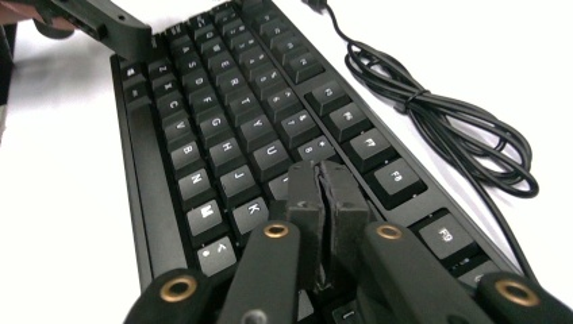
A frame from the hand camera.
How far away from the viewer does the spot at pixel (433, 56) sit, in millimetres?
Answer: Seen from the camera, the spot at pixel (433, 56) lies at a depth of 183 millimetres.
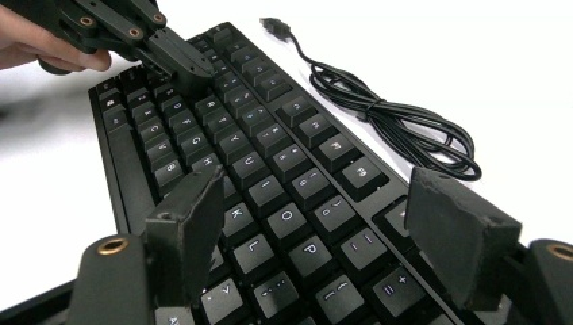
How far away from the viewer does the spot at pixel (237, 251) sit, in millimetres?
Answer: Seen from the camera, the spot at pixel (237, 251) lies at a depth of 124 millimetres.
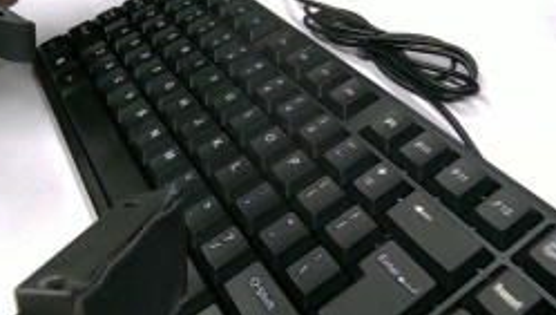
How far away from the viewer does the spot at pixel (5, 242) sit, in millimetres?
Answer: Seen from the camera, the spot at pixel (5, 242) lies at a depth of 229 millimetres.
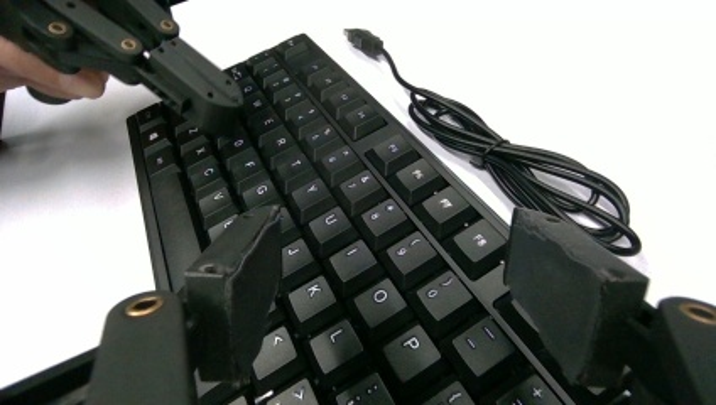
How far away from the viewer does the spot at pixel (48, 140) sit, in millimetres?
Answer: Seen from the camera, the spot at pixel (48, 140) lies at a depth of 254 millimetres.
